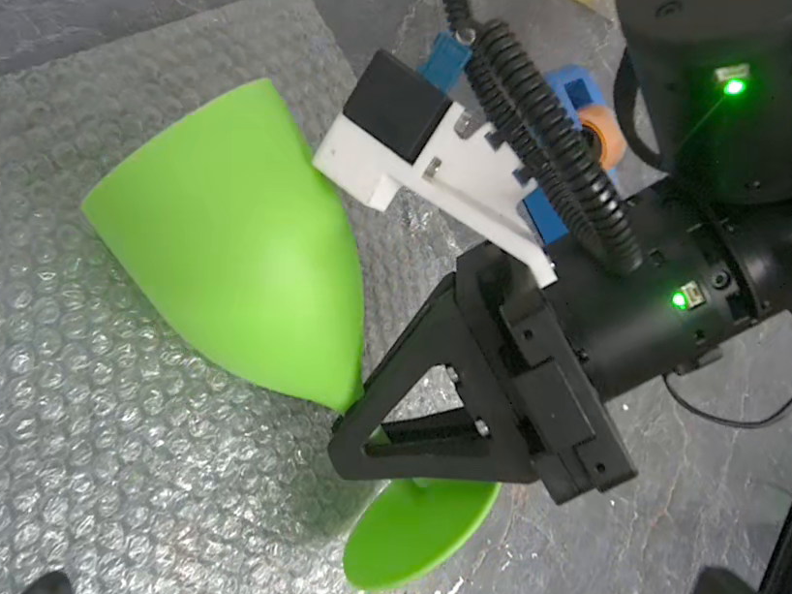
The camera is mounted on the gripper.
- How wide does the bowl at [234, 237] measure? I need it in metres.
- Probably around 0.068 metres.
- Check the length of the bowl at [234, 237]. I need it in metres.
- Around 0.113 metres, longest side.
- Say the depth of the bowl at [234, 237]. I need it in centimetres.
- About 20.4 centimetres from the camera.
